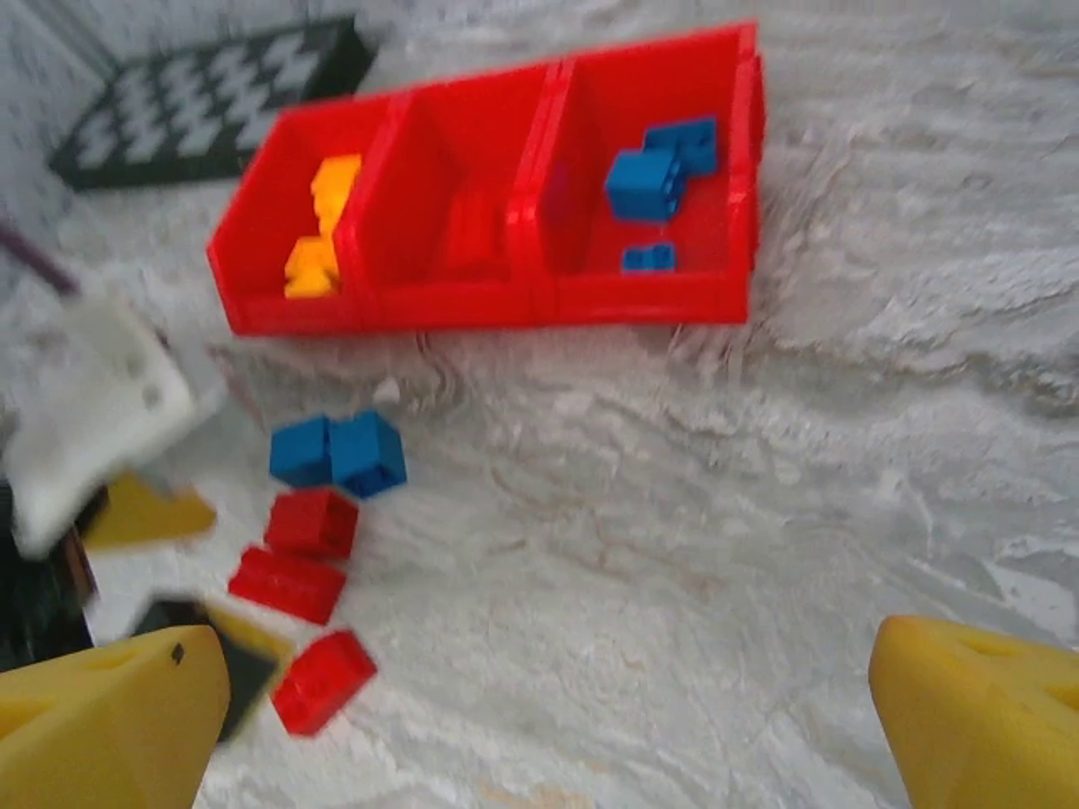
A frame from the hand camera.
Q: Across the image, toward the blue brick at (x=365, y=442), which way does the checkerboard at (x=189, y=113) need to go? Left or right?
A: right
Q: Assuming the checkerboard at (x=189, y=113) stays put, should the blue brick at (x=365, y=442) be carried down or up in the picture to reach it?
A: up
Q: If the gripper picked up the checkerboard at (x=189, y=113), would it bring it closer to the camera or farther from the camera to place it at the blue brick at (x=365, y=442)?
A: closer
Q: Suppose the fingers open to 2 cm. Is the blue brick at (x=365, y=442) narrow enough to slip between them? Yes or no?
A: no
